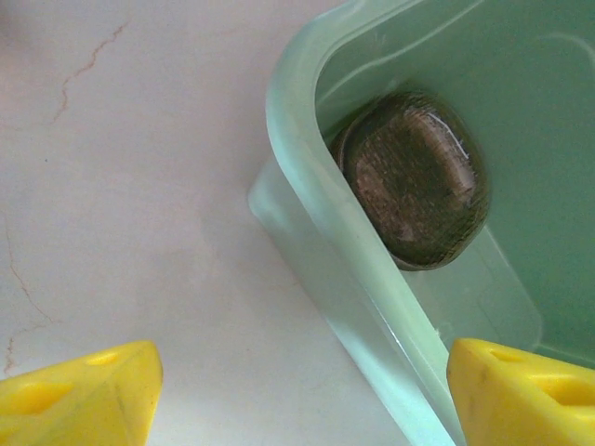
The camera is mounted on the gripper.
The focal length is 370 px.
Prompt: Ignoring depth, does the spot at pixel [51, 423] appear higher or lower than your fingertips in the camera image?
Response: Lower

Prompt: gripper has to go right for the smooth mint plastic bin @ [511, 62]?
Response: Yep

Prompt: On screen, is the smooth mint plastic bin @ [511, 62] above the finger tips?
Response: Yep

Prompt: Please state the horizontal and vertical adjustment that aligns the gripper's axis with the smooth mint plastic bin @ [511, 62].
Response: Right: 15.9 centimetres, then up: 6.2 centimetres

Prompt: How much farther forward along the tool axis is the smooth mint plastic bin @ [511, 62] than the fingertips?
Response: Approximately 23.3 centimetres

